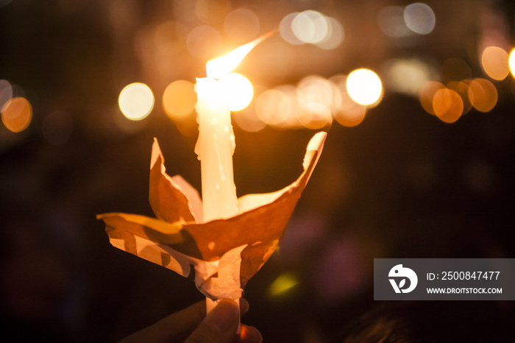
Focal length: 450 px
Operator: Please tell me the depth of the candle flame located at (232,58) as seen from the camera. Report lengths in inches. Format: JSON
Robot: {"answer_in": 10.4}
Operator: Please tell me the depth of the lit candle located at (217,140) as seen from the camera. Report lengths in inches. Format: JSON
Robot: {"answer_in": 9.6}
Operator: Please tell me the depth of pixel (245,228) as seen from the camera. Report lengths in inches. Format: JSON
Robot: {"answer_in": 8.5}
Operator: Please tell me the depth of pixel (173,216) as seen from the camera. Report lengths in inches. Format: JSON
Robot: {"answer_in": 10.3}
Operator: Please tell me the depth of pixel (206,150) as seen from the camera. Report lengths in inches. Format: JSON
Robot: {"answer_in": 9.7}
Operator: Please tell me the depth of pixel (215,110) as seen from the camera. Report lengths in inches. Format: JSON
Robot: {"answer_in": 9.7}
